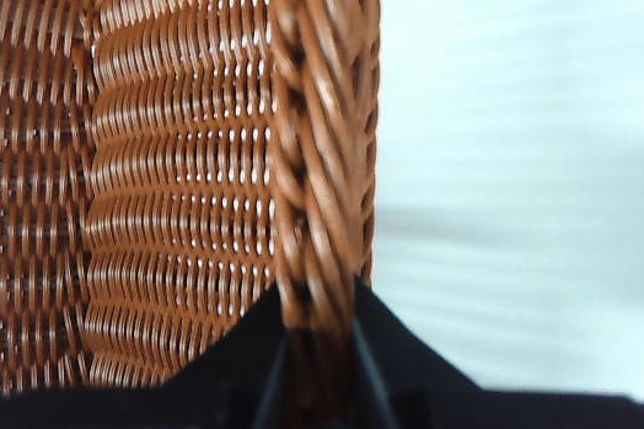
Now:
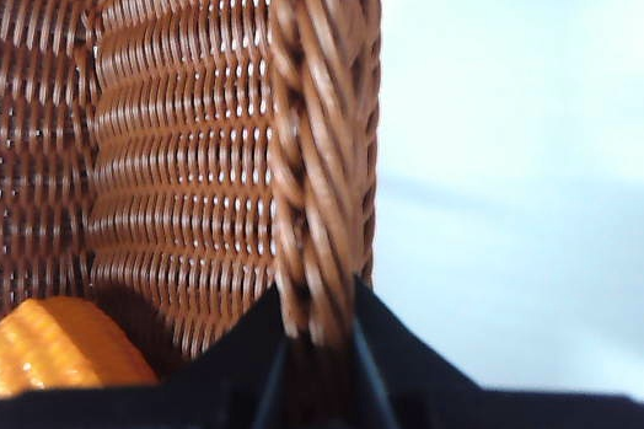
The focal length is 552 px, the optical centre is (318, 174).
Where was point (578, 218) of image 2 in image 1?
[427, 193]
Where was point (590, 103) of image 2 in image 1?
[421, 93]
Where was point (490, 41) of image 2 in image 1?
hidden
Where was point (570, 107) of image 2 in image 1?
[407, 99]
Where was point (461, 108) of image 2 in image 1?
hidden
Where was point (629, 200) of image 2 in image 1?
[462, 170]
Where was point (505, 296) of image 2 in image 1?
[384, 274]
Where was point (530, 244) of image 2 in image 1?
[395, 223]
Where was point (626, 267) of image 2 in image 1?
[468, 227]
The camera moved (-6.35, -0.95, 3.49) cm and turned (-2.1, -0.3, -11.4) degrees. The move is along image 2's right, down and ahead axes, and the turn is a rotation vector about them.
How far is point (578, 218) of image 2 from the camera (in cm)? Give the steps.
Match in image 1: (427, 193)
Lens distortion: small
Corrected for the turn = (427, 193) rotated by (2.1, 0.3, 11.4) degrees = (426, 194)
Parallax in x = 426 - 578 = -152 px
Pixels from centre = 426 - 318 = 108 px
Depth = (focal length × move right - pixels from centre × move ahead) / parallax = (552 × (-6.35) - 108 × 3.49) / (-152) = (-3505.2 - 376.92) / (-152) = -3882.12 / (-152) = 25.5 cm
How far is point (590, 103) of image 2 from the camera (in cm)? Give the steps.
Match in image 1: (421, 93)
Lens distortion: small
Corrected for the turn = (421, 93) rotated by (2.1, 0.3, 11.4) degrees = (441, 95)
Parallax in x = 441 - 590 = -149 px
Pixels from centre = 441 - 318 = 123 px
Depth = (focal length × move right - pixels from centre × move ahead) / parallax = (552 × (-6.35) - 123 × 3.49) / (-149) = (-3505.2 - 429.27) / (-149) = -3934.47 / (-149) = 26.4 cm
